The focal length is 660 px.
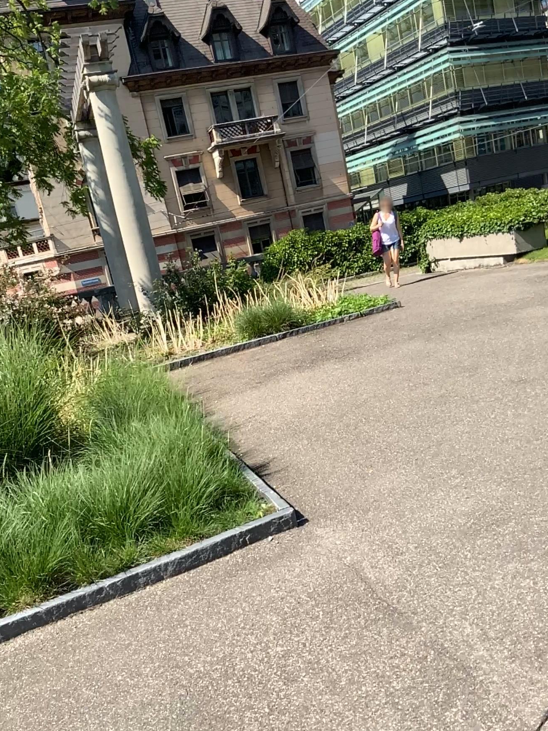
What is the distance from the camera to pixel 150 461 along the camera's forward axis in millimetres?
3466

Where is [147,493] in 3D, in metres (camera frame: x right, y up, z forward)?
(-0.65, -0.65, 3.41)

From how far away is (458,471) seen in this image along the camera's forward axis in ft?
11.5

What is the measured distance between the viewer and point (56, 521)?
3.25 meters

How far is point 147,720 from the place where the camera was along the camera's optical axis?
2.18 metres

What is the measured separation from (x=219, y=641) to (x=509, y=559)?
3.75ft

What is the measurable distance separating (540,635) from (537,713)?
33 centimetres

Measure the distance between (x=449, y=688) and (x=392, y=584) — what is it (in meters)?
0.62

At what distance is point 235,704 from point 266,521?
3.96ft

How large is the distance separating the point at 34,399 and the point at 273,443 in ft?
5.55

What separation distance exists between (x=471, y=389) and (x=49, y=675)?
334cm

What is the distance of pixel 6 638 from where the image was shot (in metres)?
2.89

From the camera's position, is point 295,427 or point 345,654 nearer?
point 345,654

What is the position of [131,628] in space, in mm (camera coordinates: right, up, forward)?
(-583, -1079, 2742)

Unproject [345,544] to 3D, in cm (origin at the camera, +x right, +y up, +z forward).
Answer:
(32, -81, 302)

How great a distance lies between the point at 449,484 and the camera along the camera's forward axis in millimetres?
3371

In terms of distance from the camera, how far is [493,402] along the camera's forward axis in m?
4.42

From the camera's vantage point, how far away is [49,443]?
4365 millimetres

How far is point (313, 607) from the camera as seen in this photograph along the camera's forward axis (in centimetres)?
259
